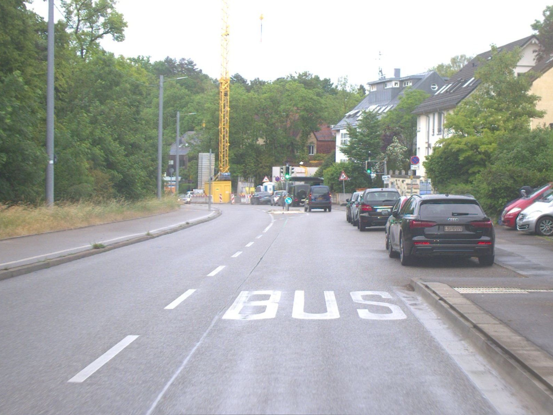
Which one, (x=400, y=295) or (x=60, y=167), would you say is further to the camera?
(x=60, y=167)

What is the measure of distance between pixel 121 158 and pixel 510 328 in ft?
166

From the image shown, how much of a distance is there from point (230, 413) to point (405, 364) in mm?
2832

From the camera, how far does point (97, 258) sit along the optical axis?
27.7 meters

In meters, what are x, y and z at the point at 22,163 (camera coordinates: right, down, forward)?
(-9.08, -1.58, 42.18)

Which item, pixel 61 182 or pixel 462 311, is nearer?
pixel 462 311

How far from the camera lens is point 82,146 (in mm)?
52371

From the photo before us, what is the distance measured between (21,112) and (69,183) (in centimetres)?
999

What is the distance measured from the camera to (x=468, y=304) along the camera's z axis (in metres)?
14.5

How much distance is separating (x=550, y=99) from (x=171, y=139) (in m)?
24.6

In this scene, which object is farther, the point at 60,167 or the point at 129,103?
the point at 129,103

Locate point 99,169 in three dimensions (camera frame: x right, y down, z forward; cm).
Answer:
(-869, -185, 5811)

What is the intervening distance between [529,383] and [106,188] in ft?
165

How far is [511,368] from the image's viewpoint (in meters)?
9.69

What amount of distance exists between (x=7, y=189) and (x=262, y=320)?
30.1 meters

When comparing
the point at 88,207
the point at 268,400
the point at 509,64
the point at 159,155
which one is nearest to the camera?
the point at 268,400

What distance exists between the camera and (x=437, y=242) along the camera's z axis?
23.3 meters

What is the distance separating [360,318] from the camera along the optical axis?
14.5 m

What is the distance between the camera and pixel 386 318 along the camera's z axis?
14364mm

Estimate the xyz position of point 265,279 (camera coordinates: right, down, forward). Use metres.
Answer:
(-0.18, 1.25, 20.91)

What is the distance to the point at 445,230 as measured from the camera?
2327cm

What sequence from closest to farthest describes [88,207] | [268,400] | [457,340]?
[268,400], [457,340], [88,207]

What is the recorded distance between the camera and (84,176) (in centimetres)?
5301
